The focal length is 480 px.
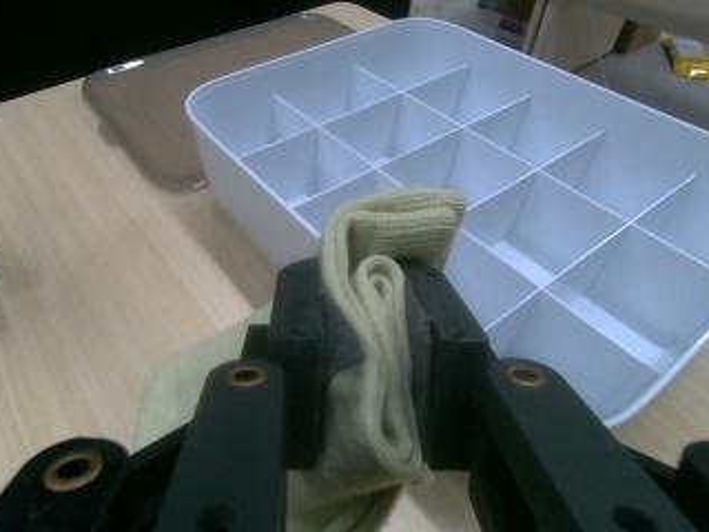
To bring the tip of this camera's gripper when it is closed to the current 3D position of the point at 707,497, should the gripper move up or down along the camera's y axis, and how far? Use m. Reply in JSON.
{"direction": "down", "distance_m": 0.019}

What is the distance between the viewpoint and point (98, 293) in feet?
0.97

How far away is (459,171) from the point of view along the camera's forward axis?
1.172ft

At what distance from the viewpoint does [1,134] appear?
0.41 metres

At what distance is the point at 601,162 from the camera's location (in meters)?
0.35

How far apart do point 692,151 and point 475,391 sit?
1.018 ft

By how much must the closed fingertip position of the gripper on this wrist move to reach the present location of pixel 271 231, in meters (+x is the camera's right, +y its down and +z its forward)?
(-0.047, -0.026, 0.164)

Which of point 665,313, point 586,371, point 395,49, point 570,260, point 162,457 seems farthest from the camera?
point 395,49

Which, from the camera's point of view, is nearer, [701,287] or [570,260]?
[701,287]

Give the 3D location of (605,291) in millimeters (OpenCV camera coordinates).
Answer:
(149, 15, 301)

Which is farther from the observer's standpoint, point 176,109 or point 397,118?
point 176,109

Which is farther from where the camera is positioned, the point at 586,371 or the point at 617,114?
the point at 617,114

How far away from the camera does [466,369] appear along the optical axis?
0.07m

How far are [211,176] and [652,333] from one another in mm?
290

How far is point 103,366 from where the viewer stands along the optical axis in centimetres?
26.2

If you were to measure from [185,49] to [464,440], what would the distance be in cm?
56.5

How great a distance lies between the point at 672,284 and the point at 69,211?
1.295 ft

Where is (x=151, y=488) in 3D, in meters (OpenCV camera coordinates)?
(-0.026, 0.028, 0.059)

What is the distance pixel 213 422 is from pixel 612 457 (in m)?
0.04

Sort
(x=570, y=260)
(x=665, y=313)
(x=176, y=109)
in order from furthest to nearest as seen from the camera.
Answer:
(x=176, y=109) → (x=570, y=260) → (x=665, y=313)

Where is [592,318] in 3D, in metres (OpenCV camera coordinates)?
(0.141, 0.031, 0.300)

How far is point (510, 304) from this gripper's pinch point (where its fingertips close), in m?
0.17

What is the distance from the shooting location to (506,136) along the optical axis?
0.38 m

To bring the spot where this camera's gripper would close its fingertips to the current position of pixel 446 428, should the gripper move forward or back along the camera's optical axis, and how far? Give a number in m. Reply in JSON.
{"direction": "back", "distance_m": 0.036}

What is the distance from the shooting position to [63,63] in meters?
0.55

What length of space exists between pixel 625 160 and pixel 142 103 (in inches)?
16.14

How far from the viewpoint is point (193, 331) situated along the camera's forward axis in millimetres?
281
